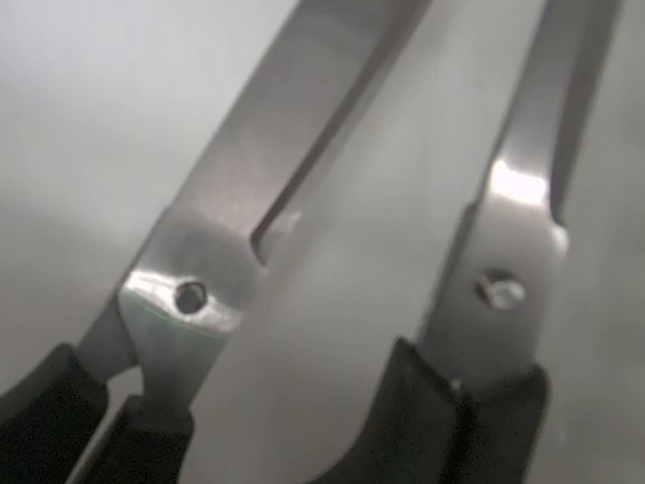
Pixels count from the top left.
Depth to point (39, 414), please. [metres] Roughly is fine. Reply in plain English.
It's about 0.09 m away.
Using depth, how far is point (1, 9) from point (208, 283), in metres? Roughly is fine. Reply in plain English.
Best guess: 0.07 m.
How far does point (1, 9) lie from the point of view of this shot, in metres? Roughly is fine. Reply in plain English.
0.11 m or so.
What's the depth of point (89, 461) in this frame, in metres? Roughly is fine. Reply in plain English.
Roughly 0.09 m.
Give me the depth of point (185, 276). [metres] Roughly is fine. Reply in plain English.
The camera is 0.09 m from point (185, 276).
